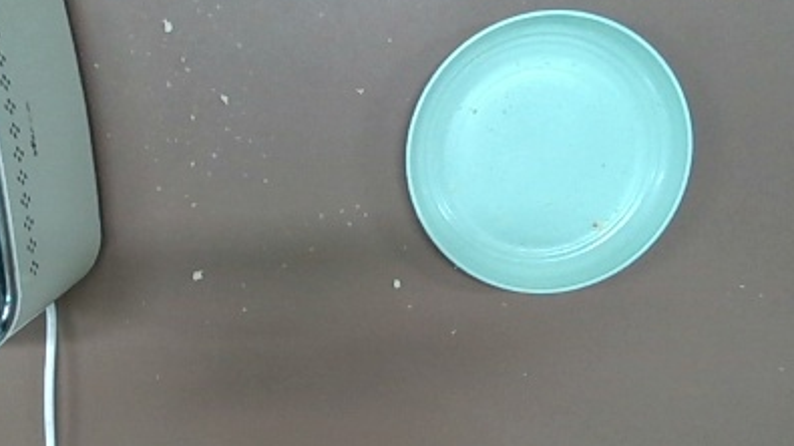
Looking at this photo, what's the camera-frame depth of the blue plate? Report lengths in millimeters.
554 mm.
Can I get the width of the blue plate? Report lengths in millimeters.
197 mm.
